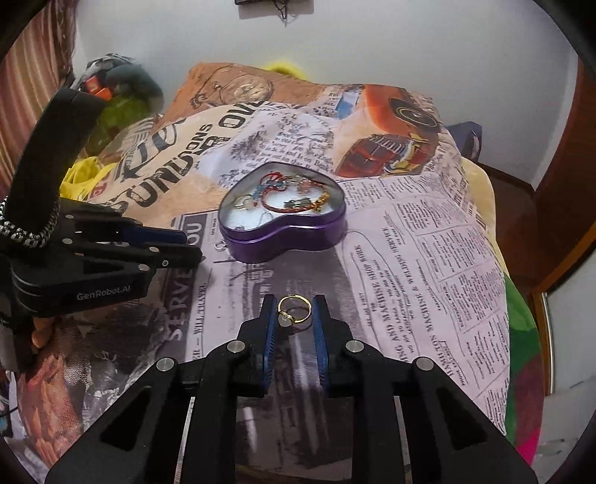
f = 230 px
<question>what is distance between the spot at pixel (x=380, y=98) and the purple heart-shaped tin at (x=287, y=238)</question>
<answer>Approximately 549 mm.</answer>
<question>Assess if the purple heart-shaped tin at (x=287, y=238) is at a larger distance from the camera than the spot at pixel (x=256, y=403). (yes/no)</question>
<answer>yes</answer>
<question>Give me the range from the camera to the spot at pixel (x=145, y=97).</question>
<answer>About 1156 mm.</answer>
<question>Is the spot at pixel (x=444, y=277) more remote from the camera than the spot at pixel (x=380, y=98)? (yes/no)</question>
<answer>no</answer>
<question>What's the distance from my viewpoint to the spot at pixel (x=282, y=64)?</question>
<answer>It's about 1010 mm away.</answer>
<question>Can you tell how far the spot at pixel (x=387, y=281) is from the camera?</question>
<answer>152 mm, roughly.</answer>
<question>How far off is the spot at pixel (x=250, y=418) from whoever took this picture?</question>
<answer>Somewhere near 97 mm.</answer>
